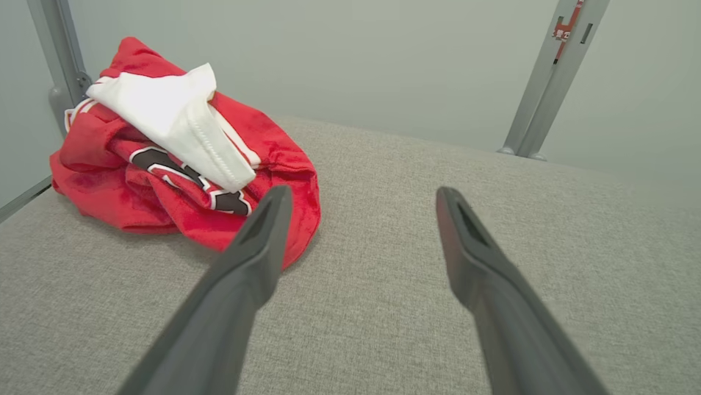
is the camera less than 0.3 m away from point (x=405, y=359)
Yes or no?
Yes.
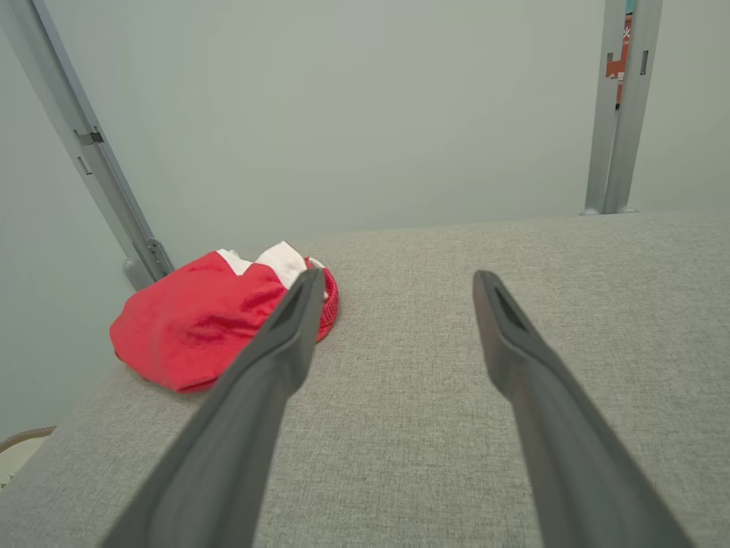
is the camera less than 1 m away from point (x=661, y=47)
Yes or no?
Yes.
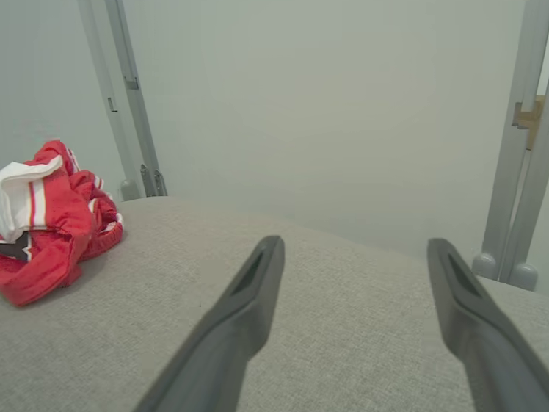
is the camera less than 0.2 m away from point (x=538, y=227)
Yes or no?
No.
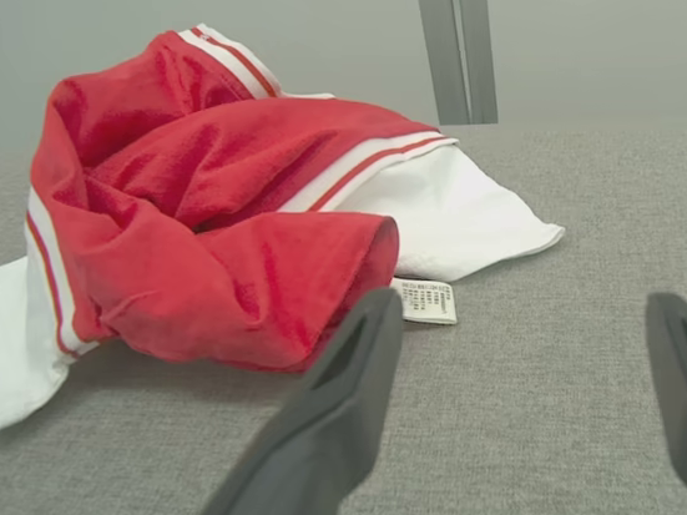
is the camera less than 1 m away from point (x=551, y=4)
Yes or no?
Yes.
